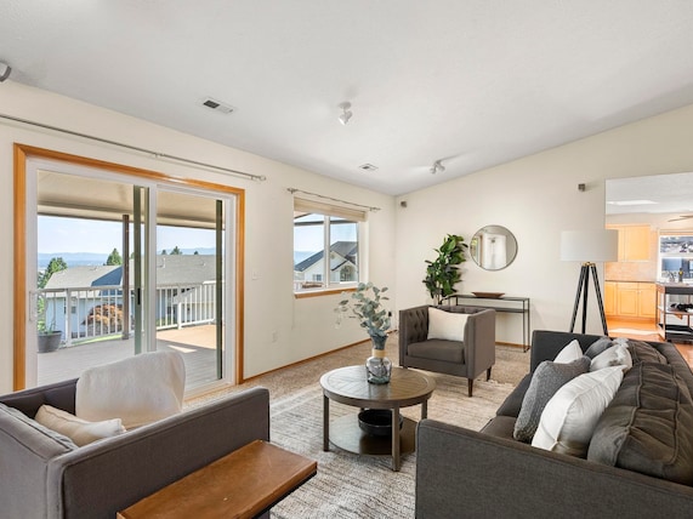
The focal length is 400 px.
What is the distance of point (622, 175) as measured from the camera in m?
4.78

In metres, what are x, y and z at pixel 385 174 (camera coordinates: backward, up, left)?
(-5.36, 1.14, -0.52)

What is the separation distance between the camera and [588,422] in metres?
1.32

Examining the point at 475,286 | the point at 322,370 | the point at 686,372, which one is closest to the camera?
the point at 686,372

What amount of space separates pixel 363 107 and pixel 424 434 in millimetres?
2780

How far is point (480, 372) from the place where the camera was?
3631 millimetres

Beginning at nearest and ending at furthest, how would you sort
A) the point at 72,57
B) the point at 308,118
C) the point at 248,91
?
the point at 72,57
the point at 248,91
the point at 308,118

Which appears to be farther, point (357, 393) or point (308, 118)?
point (308, 118)

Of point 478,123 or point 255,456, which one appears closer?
point 255,456

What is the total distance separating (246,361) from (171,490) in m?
2.88

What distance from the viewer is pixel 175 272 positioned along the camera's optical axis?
141 inches

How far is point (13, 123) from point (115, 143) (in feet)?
1.94

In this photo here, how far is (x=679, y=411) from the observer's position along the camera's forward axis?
125 centimetres

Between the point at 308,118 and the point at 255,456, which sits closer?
the point at 255,456

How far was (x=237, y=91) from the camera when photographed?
2.88 m

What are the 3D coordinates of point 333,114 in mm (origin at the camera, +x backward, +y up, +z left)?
(-3438, 1241, 114)

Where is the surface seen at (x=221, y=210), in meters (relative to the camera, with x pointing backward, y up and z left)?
(-3.92, 0.48, 1.22)

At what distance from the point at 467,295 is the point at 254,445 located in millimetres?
4870

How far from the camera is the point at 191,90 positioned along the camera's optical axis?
2782 mm

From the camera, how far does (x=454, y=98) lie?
3.44 m

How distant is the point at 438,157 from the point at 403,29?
263cm

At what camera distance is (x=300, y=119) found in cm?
346

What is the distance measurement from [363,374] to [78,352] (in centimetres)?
210
